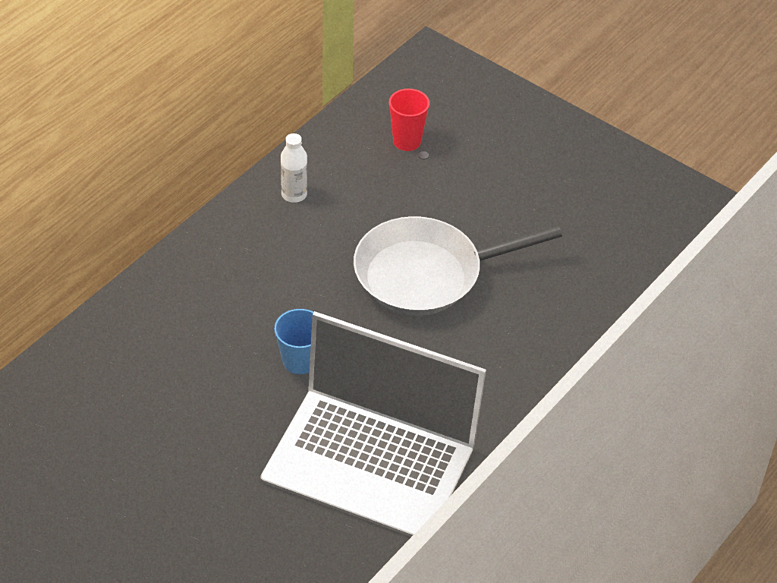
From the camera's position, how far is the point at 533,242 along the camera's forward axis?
3393 millimetres

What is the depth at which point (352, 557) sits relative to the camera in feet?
9.765

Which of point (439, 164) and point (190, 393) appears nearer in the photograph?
point (190, 393)

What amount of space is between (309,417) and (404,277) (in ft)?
1.267

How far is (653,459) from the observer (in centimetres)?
314.0

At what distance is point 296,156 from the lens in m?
3.439

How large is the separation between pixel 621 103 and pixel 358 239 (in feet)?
5.962

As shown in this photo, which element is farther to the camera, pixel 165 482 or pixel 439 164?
pixel 439 164

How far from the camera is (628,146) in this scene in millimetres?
3660

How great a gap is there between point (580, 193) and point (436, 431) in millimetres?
691

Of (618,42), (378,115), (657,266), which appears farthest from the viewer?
(618,42)

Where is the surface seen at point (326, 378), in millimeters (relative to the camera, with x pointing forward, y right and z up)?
(3152, -110, -155)

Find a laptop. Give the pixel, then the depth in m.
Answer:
[379,427], 3.143 m

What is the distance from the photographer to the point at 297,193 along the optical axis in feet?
11.504

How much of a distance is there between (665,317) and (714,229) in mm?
157

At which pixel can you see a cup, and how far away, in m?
(295, 339), 3.258 m

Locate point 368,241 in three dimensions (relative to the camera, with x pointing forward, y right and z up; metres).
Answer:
(3.412, -0.039, 0.097)

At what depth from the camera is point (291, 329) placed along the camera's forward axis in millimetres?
3238

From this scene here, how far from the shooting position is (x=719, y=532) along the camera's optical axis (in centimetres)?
398.9
